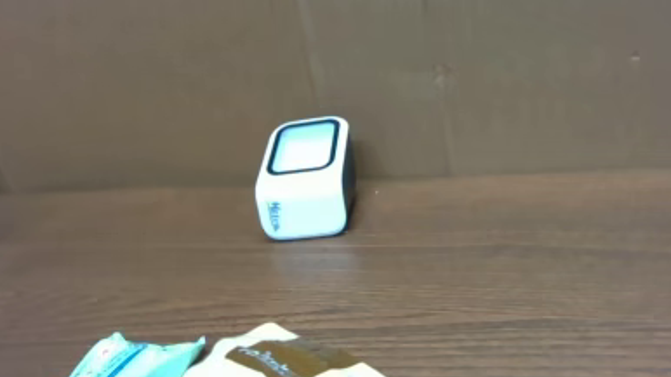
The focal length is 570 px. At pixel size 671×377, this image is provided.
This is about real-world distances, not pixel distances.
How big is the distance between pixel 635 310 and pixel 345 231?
0.926ft

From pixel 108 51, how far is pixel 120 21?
0.05 meters

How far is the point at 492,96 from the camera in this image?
1.946 feet

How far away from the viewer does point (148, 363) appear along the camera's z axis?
0.39 m

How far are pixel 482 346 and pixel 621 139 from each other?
1.026ft

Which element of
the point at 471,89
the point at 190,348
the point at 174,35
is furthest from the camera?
the point at 174,35

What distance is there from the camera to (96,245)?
0.67 m

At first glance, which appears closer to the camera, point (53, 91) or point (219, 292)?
point (219, 292)

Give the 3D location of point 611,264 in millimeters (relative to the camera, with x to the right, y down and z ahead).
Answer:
(214, 59, 423)

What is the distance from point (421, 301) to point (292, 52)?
35.3 centimetres

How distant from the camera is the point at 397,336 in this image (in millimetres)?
401

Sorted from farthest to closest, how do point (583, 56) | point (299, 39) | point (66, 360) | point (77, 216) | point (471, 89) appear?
point (77, 216)
point (299, 39)
point (471, 89)
point (583, 56)
point (66, 360)

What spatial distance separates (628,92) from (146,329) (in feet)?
1.64

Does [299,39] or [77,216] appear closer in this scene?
[299,39]

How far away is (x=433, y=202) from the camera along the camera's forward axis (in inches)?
23.36

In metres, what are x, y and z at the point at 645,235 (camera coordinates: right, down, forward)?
(0.258, 0.039, 0.450)

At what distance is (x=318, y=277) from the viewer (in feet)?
1.65

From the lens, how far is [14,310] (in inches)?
22.23

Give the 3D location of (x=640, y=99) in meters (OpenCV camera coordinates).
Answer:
(0.301, -0.087, 0.538)

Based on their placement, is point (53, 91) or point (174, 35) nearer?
point (174, 35)

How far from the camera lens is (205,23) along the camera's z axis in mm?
687

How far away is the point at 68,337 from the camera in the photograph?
495 millimetres

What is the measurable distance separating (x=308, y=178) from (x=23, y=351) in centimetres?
29.0
